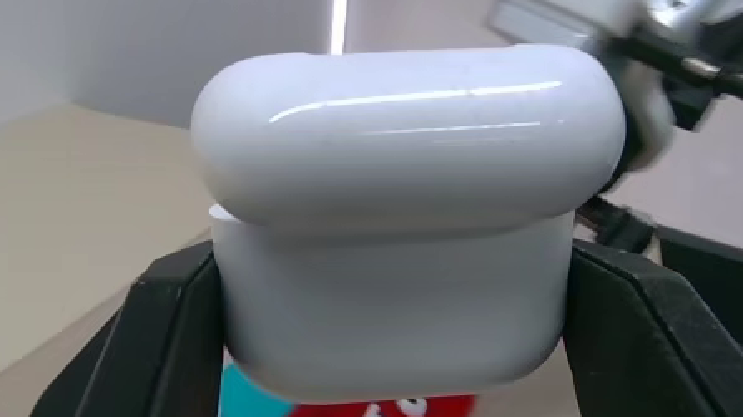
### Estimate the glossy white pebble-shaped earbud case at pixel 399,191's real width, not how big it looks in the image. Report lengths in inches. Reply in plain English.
The real-world width of the glossy white pebble-shaped earbud case at pixel 399,191 is close to 1.9 inches.

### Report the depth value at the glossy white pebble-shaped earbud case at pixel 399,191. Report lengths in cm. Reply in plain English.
The distance between the lens and the glossy white pebble-shaped earbud case at pixel 399,191 is 7.5 centimetres.

